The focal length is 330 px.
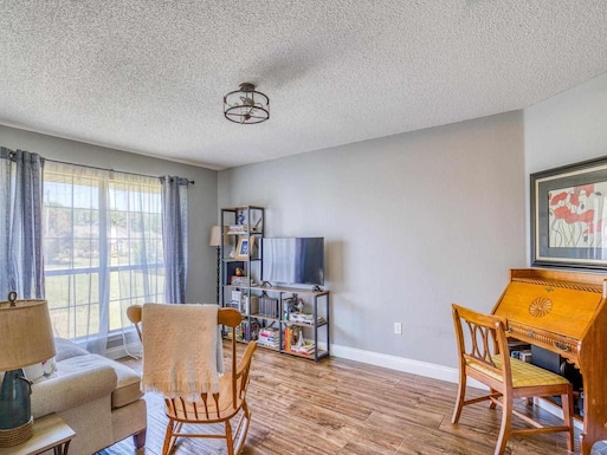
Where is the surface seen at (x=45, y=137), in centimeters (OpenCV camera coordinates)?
(-261, -91, 317)

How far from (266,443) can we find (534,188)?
2.82 metres

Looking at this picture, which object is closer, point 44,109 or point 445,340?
point 44,109

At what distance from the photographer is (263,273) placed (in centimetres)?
424

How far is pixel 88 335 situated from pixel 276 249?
230cm

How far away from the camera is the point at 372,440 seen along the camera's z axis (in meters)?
2.23

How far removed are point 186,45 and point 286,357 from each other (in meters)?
3.26

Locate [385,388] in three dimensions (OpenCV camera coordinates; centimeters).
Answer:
(73, 147, 304)

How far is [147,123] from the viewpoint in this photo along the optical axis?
3.00 meters

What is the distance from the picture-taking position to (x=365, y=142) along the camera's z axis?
3759 millimetres

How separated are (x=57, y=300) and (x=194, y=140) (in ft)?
7.18

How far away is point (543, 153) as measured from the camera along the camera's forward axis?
2788mm

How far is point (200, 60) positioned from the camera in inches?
78.4

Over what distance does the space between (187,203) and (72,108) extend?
6.62ft

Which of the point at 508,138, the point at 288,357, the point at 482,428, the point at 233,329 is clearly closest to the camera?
the point at 233,329

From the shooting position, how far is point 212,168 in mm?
4913

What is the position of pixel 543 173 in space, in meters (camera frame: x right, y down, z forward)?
(1.87, -0.42, 2.75)

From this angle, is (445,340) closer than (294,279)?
Yes

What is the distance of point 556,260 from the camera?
2634 millimetres

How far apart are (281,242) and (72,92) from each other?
8.41 ft

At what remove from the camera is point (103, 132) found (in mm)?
3227

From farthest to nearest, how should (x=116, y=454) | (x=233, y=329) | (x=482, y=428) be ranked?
(x=482, y=428) → (x=116, y=454) → (x=233, y=329)

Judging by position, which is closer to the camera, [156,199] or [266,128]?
[266,128]
